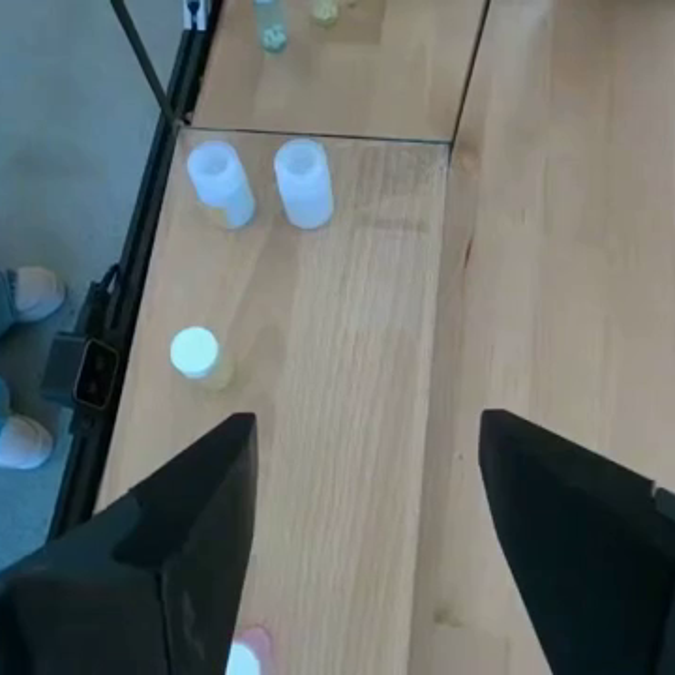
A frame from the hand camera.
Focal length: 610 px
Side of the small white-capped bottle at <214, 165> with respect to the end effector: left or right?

left

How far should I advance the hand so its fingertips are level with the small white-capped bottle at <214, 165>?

28.2 cm

